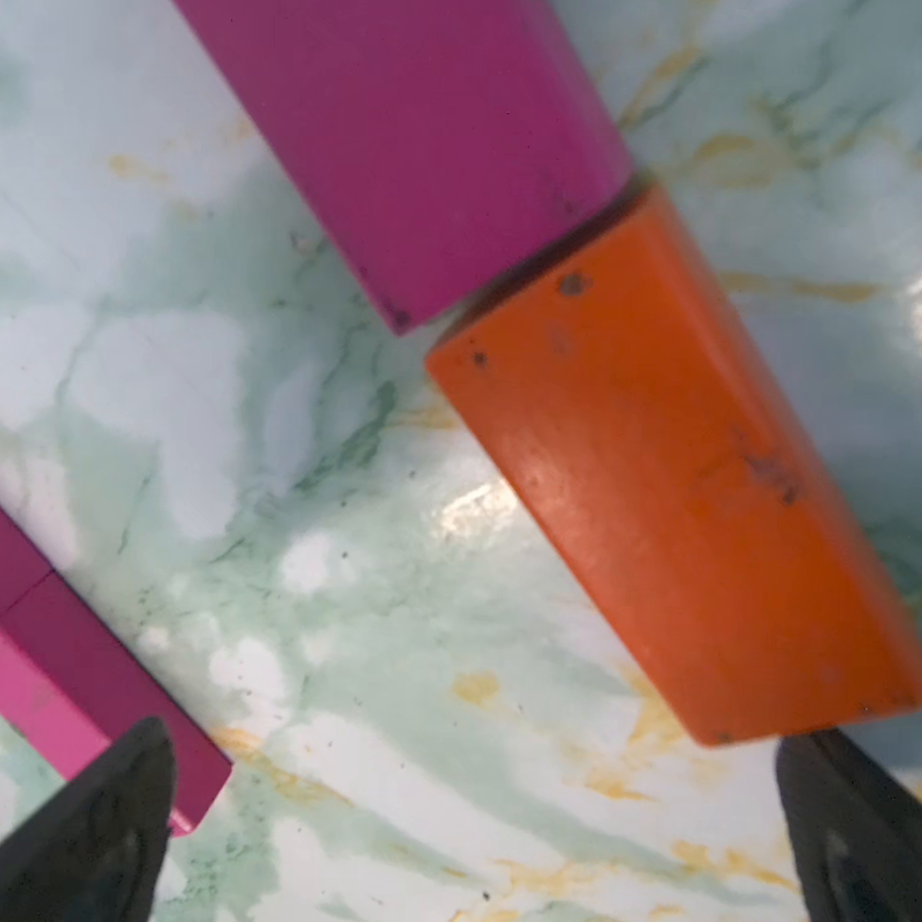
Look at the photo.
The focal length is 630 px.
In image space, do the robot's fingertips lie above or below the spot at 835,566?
Below.
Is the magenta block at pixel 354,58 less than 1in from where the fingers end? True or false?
False.
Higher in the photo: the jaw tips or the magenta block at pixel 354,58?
The magenta block at pixel 354,58.
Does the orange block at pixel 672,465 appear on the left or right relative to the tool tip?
Right.
